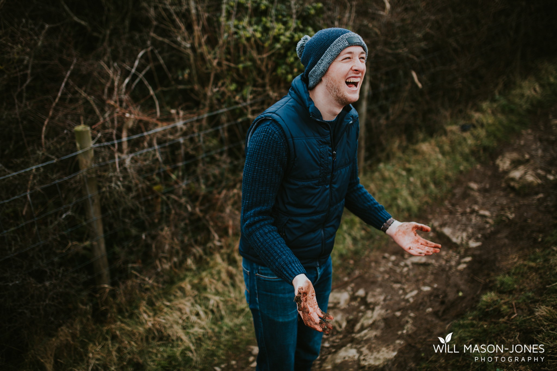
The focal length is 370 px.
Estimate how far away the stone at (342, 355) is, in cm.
273.4
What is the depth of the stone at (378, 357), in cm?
263.3
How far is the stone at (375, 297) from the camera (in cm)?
325.6
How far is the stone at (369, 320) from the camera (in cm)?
305.7
